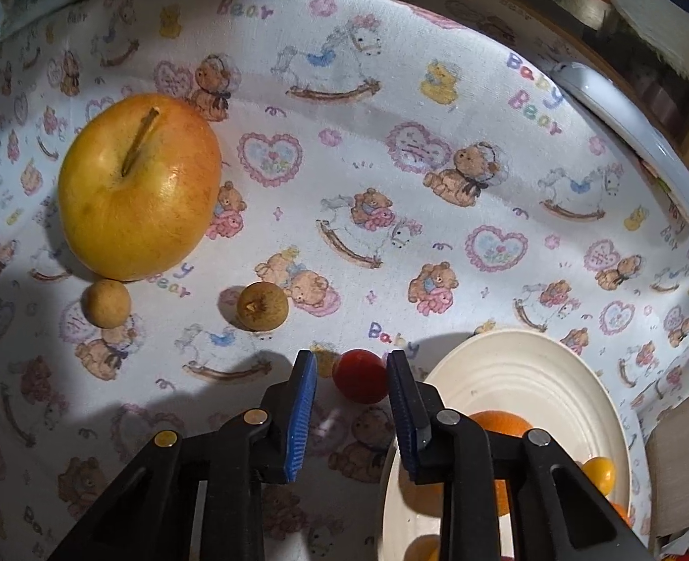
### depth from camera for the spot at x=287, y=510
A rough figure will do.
It's about 0.09 metres away.

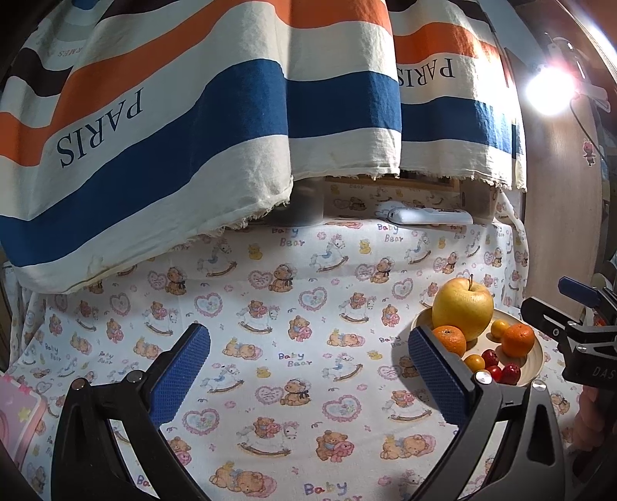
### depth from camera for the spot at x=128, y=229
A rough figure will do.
It's about 0.17 metres away.

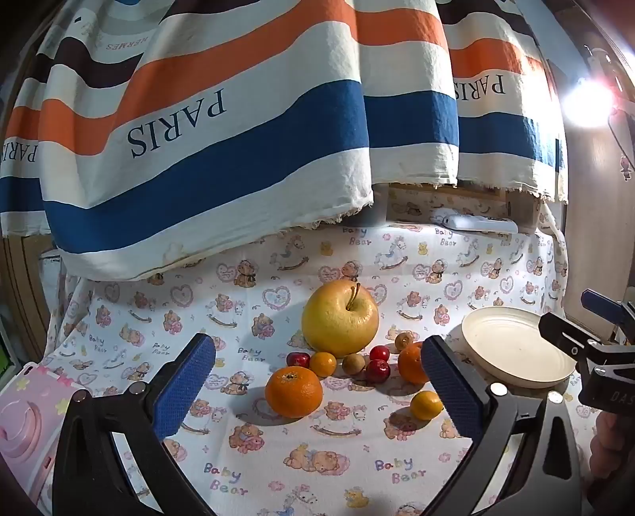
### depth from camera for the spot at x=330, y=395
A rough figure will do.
It's about 0.22 metres away.

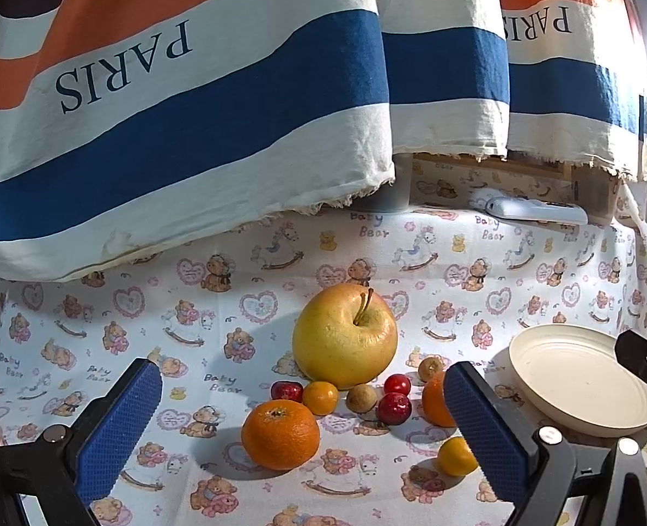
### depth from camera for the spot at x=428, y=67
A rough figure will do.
It's about 0.23 metres away.

